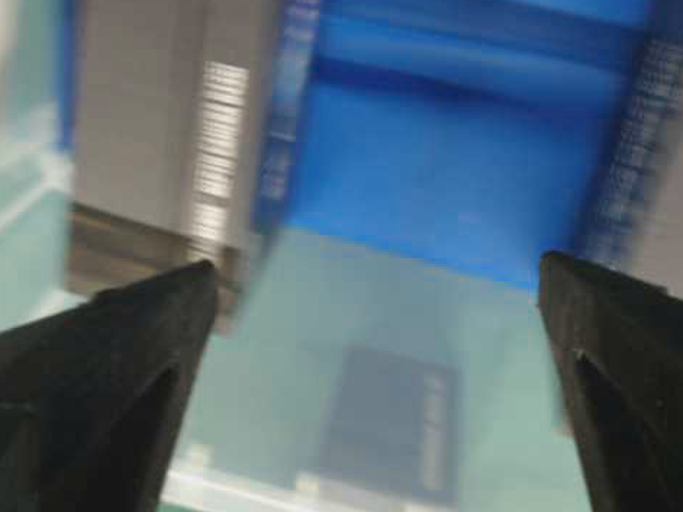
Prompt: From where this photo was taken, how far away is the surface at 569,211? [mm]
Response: 346 millimetres

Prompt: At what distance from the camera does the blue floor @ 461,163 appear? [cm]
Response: 34.7 centimetres

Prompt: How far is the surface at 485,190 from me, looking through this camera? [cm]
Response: 34.9 centimetres

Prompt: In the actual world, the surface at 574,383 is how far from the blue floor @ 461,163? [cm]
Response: 21.3 centimetres

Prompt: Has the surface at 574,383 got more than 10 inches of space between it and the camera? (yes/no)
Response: No

